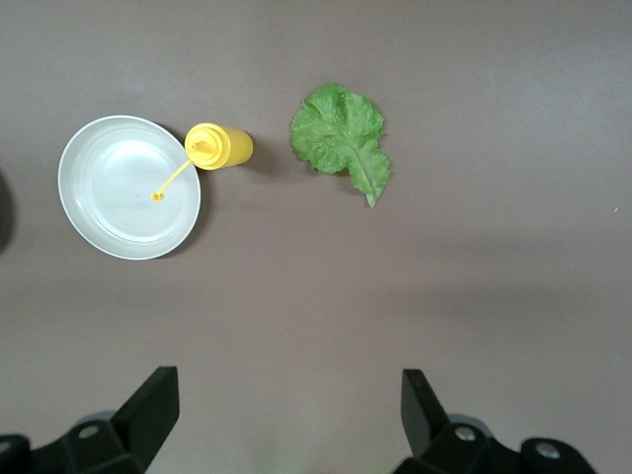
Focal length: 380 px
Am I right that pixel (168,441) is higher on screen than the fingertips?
no
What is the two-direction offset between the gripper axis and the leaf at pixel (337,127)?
39 millimetres right, then 166 millimetres up
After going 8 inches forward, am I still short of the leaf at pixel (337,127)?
yes
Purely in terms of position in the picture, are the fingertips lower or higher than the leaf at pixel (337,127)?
lower
